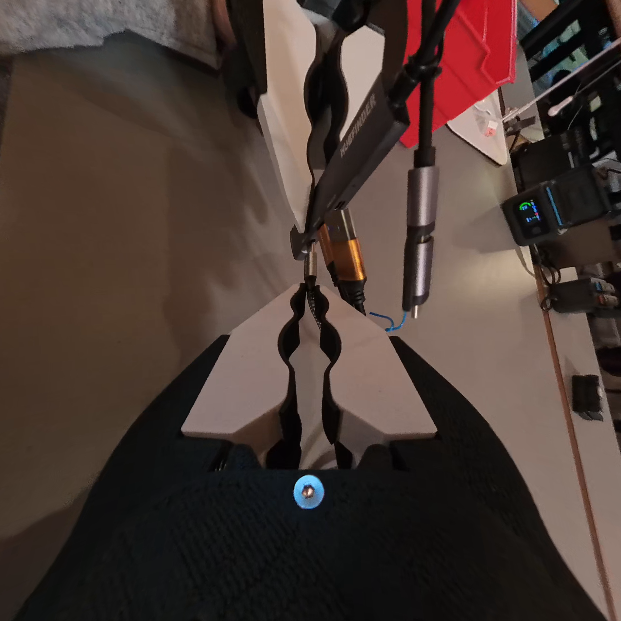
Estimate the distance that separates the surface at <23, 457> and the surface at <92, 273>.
90 millimetres

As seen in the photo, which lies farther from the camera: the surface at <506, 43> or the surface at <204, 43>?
the surface at <506, 43>

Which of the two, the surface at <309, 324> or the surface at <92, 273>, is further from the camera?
the surface at <309, 324>

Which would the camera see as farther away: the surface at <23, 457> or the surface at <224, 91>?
the surface at <224, 91>

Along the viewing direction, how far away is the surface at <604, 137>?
1667 millimetres

